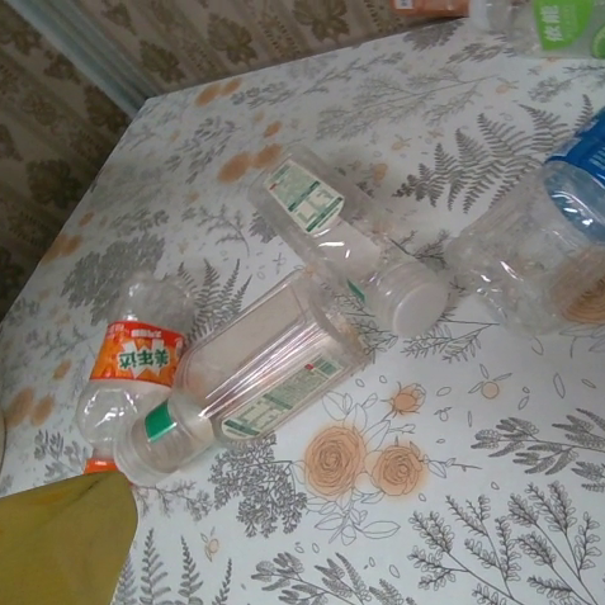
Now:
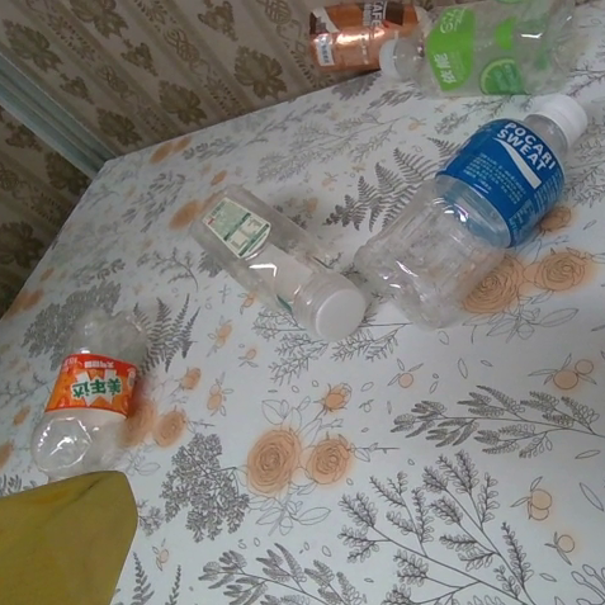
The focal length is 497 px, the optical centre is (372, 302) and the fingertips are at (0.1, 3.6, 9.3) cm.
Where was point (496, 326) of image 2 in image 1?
[601, 341]
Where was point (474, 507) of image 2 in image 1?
[571, 551]
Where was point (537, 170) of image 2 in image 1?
out of view
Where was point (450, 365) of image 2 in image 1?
[544, 380]
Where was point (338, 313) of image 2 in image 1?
[418, 309]
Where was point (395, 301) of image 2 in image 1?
[479, 296]
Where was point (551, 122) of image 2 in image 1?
out of view
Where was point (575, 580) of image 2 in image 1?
out of view
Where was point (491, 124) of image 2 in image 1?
out of view
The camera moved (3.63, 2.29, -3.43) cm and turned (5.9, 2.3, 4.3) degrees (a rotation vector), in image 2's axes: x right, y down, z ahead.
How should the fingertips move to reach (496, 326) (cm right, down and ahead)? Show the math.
Same point in image 1: (601, 341)
Lens distortion: small
With the camera's turn undone = (601, 341) rotated by (-5.9, -2.3, -4.3) degrees = (584, 375)
Parallax in x = 584 − 496 = 88 px
Pixels from centre = 584 − 372 = 212 px
Depth = (focal length × move right − pixels from centre × move ahead) ÷ parallax = (497 × 3.63 − 212 × (-3.43)) ÷ 88 = (1804.11 − (-727.16)) ÷ 88 = 2531.27 ÷ 88 = 28.8 cm
Right of the camera = (x − centre x) × depth ÷ focal length = (496 − 372) × 28.8 ÷ 497 = 7.2 cm
Down from the camera = (y − centre y) × depth ÷ focal length = (326 − 302) × 28.8 ÷ 497 = 1.4 cm
From the fingertips = (right, down, depth) − fingertips = (7.2, 1.4, 28.8) − (0.1, 3.6, 9.3) = (7.1, -2.2, 19.5) cm
Between the fingers? no
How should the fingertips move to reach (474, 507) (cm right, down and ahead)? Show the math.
Same point in image 1: (571, 551)
Lens distortion: small
With the camera's turn undone = (571, 551) rotated by (-5.9, -2.3, -4.3) degrees = (580, 598)
Parallax in x = 580 − 474 = 106 px
Pixels from centre = 580 − 372 = 208 px
Depth = (focal length × move right − pixels from centre × move ahead) ÷ parallax = (497 × 3.63 − 208 × (-3.43)) ÷ 106 = (1804.11 − (-713.44)) ÷ 106 = 2517.55 ÷ 106 = 23.8 cm
Right of the camera = (x − centre x) × depth ÷ focal length = (474 − 372) × 23.8 ÷ 497 = 4.9 cm
Down from the camera = (y − centre y) × depth ÷ focal length = (507 − 302) × 23.8 ÷ 497 = 9.8 cm
From the fingertips = (right, down, depth) − fingertips = (4.9, 9.8, 23.8) − (0.1, 3.6, 9.3) = (4.8, 6.2, 14.5) cm
Between the fingers? no
